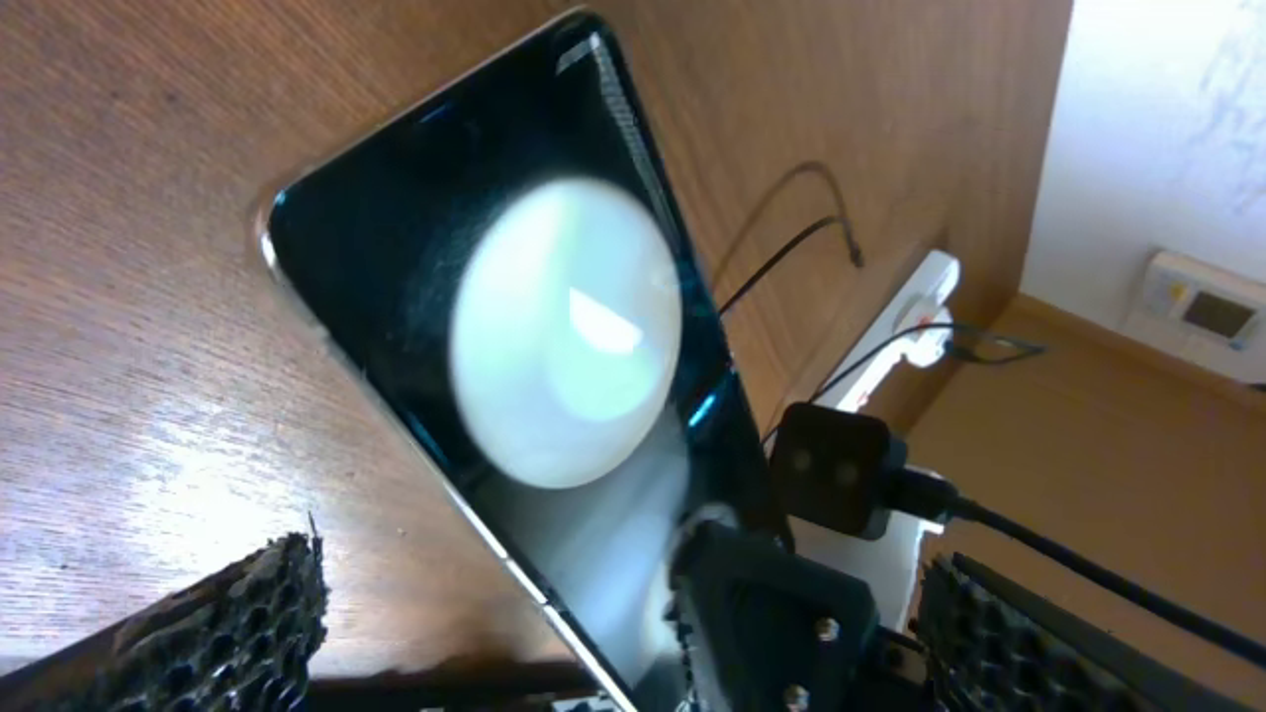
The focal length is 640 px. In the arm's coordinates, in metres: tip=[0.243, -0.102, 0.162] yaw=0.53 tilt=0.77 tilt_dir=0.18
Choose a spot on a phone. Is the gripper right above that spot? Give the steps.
Phone: at (477, 254)
Where the gripper would land: (527, 481)
Error right in the image ≈ 0.006 m, after correcting for the viewing angle (in raw pixels, the point is left of the landing spot)
Error up in the image ≈ 0.036 m
Image right, in the arm's axes = (cos(yaw), sin(yaw)) = (cos(0.53), sin(0.53)) = (0.863, 0.506)
Image up, in the arm's axes = (-sin(yaw), cos(yaw)) = (-0.506, 0.863)
Move = error right × image right + error up × image up = 0.006 × (0.863, 0.506) + 0.036 × (-0.506, 0.863) = (-0.013, 0.034) m
Goal = tip + move = (0.243, -0.102) + (-0.013, 0.034) = (0.230, -0.068) m
Distance to move = √((-0.013)² + 0.034²) = 0.036 m
Lined up (within 0.02 m)? 0.036 ≥ 0.02, so no
